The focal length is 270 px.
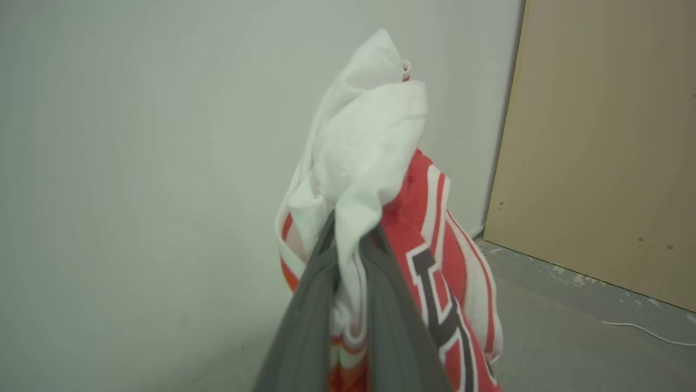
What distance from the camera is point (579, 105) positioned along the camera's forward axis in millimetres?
769

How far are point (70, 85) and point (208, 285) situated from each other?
323 mm

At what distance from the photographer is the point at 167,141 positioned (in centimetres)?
35.2

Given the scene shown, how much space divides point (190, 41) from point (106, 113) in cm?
14.2

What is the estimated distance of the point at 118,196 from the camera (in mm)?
326

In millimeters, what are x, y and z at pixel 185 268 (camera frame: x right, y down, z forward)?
(-256, 93, 405)

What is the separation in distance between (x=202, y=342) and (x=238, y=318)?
69mm

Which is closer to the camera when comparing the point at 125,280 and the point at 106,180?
the point at 106,180

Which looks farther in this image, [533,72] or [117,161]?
[533,72]

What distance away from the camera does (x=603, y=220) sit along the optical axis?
0.82 meters

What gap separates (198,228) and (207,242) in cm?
2.9

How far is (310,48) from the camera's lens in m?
0.44

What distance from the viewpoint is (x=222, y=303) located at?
1.519 ft

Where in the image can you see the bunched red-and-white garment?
(369, 135)

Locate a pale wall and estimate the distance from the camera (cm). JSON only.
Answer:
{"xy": [136, 164], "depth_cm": 33.3}

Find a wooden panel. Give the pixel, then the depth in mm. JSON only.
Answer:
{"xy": [603, 152], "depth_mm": 772}

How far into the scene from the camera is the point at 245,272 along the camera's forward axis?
482 millimetres

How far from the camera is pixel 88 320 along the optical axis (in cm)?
32.8

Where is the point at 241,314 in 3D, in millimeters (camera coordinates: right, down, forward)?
(-204, 201, 495)
